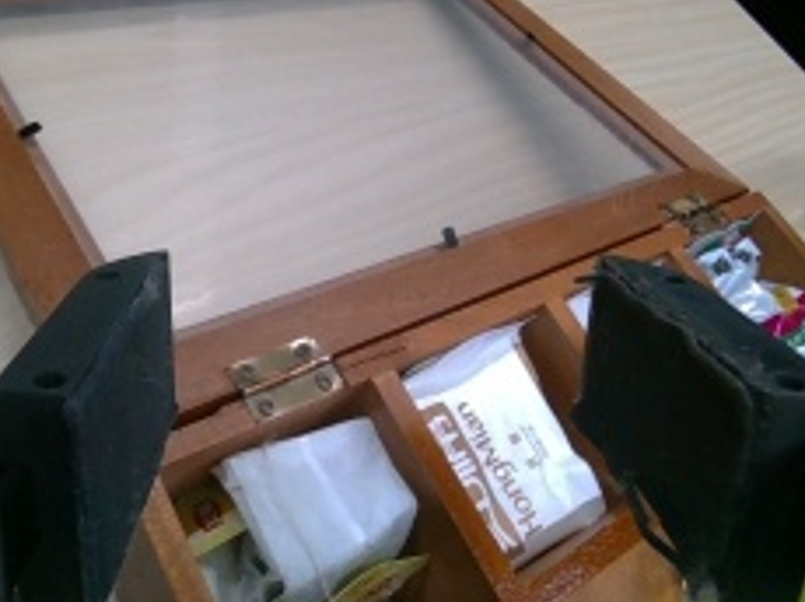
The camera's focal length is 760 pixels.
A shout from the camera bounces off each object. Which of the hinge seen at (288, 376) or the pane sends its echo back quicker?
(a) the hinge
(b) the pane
(a)
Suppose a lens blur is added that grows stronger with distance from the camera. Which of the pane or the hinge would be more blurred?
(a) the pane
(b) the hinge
(a)
